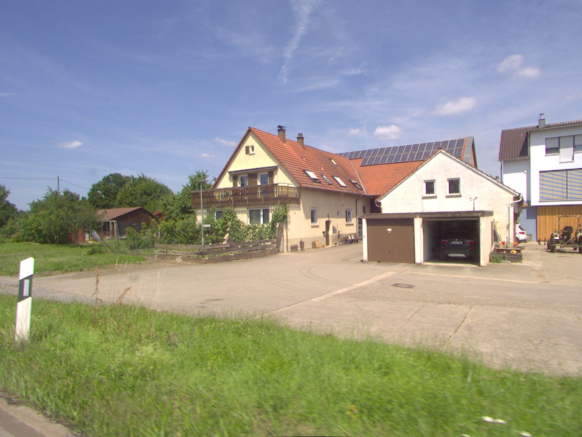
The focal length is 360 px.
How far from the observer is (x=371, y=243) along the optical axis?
1896cm

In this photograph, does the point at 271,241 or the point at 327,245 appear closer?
the point at 271,241

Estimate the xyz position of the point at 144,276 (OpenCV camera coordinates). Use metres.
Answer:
(-5.69, 2.17, 14.28)

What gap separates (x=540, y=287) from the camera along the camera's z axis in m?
11.8

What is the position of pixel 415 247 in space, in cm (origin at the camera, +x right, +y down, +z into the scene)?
(622, 139, 1744)

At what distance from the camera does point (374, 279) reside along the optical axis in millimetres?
13818

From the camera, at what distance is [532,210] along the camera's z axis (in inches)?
1165

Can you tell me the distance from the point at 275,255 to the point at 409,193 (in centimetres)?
980

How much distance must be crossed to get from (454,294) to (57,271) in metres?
15.8

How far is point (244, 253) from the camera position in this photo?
2126 cm

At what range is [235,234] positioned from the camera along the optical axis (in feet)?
84.2

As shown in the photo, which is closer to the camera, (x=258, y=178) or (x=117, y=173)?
(x=258, y=178)

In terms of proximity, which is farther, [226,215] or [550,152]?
[550,152]

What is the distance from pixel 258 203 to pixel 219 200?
3747 mm

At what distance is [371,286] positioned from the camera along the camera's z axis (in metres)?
12.3

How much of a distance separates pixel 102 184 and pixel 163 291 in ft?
249

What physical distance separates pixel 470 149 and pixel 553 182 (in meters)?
8.91

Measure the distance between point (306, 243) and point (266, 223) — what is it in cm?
417

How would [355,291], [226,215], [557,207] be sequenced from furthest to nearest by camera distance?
[557,207], [226,215], [355,291]

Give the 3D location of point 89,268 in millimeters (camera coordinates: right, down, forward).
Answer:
(-8941, 2158, 16434)

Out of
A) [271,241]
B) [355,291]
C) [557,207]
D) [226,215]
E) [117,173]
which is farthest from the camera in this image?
[117,173]

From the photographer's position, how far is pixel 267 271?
15560mm

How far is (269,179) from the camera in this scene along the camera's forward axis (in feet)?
92.1
